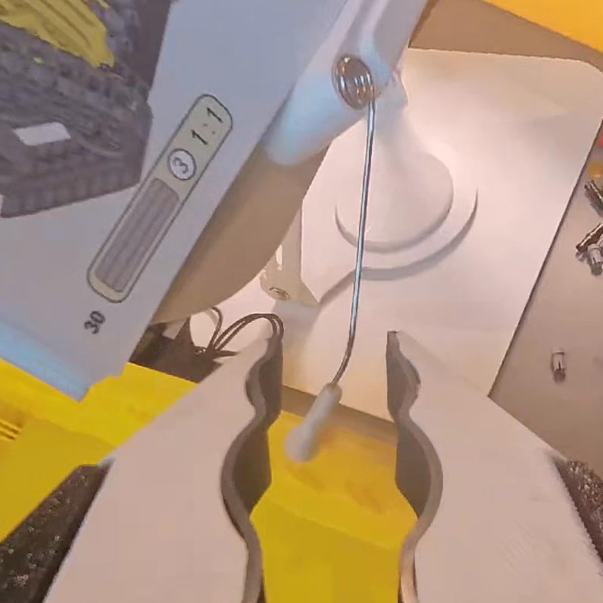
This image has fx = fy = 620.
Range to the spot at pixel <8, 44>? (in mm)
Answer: Approximately 118 mm.
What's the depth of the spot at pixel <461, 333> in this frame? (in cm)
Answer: Approximately 28.5 cm.
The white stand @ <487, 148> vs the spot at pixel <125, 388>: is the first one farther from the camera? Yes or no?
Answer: Yes.
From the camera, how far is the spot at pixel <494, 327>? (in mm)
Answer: The depth is 281 mm.
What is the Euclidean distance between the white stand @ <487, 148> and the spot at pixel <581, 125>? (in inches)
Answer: Best guess: 1.9 in.
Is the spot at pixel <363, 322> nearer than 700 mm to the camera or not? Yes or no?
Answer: Yes.
